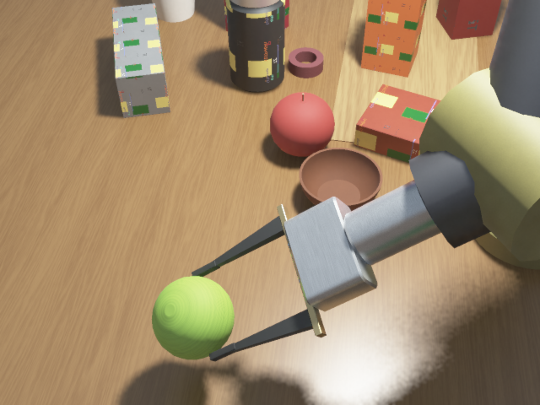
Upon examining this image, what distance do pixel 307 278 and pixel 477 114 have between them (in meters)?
0.183

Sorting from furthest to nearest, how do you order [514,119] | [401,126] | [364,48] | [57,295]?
[364,48], [401,126], [57,295], [514,119]

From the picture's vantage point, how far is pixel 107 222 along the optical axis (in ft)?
2.597

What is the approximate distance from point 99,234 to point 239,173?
19.0 cm

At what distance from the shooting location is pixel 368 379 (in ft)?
2.121

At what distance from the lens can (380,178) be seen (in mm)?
786

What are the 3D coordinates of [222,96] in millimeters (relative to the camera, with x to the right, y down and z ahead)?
(-69, -153, 957)

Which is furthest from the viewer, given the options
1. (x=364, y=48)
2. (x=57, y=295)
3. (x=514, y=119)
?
(x=364, y=48)

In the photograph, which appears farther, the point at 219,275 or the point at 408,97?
the point at 408,97

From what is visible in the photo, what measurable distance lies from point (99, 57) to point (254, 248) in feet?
1.849

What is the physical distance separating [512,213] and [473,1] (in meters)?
0.655

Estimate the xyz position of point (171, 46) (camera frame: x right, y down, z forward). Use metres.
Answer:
(-0.155, -0.245, 1.047)

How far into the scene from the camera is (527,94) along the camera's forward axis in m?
0.459

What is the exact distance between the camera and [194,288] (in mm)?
577

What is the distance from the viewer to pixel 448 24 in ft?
3.451

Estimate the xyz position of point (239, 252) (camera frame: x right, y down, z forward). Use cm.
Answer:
(-2.8, 4.5, 59.8)

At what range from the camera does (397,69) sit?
3.210ft

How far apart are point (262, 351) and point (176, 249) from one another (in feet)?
0.547

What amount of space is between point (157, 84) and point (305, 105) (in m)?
0.214

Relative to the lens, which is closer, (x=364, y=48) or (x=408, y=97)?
(x=408, y=97)

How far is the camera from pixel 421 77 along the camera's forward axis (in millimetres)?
983

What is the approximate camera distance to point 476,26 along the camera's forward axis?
3.412 feet
